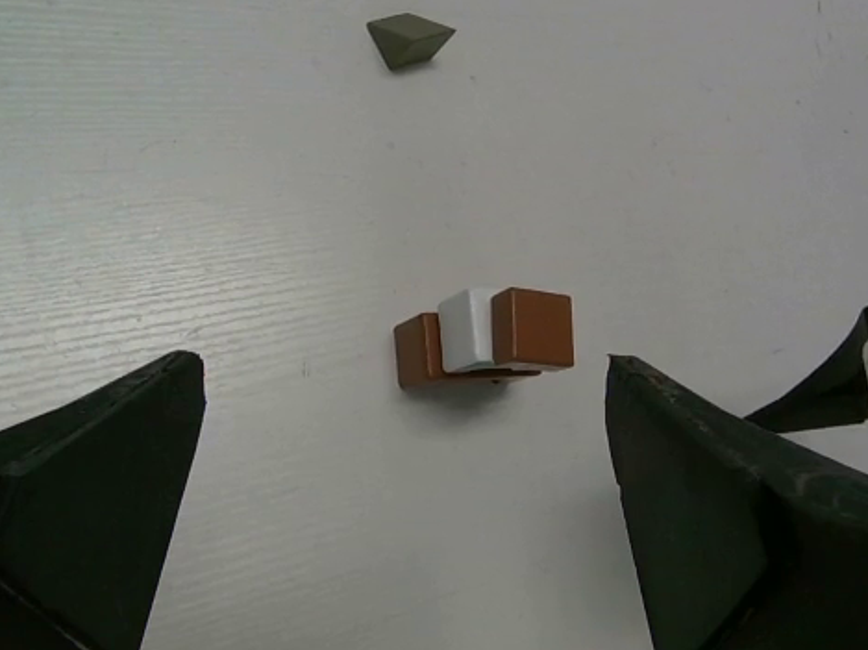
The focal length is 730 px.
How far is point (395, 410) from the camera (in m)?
0.33
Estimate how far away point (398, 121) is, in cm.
37.1
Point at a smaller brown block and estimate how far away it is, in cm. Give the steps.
Location: (528, 319)
Endpoints: (493, 329), (572, 329)
Apparent size = 572 - 493 = 79 px
True size: about 3.2 cm
Depth = focal length * true size / apparent size = 730 * 3.2 / 79 = 29.6 cm
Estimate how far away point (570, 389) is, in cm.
37.5
